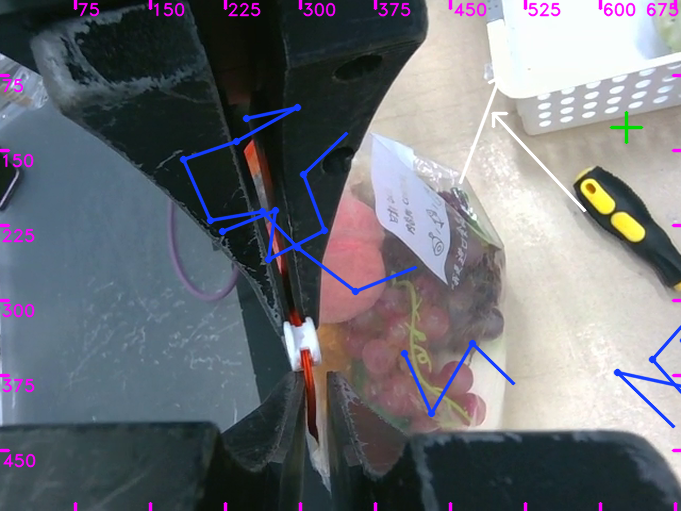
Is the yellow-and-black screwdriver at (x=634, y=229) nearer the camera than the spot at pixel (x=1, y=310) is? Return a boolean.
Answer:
True
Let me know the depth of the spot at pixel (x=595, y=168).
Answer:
About 34.0 cm from the camera.
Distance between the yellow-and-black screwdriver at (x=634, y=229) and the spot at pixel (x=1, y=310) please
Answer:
Close to 75.8 cm.
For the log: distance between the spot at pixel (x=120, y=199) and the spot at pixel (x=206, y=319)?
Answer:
Looks like 21.6 cm.
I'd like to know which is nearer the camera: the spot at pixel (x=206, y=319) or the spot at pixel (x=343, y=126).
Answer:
Closer: the spot at pixel (x=343, y=126)
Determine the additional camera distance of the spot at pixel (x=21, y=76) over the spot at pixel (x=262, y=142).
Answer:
by 58.5 cm
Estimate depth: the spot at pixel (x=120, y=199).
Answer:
It's roughly 57.2 cm from the lens.
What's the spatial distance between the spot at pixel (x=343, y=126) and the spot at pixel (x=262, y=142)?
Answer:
Approximately 2.3 cm.
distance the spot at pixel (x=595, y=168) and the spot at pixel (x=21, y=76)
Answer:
roughly 79.1 cm
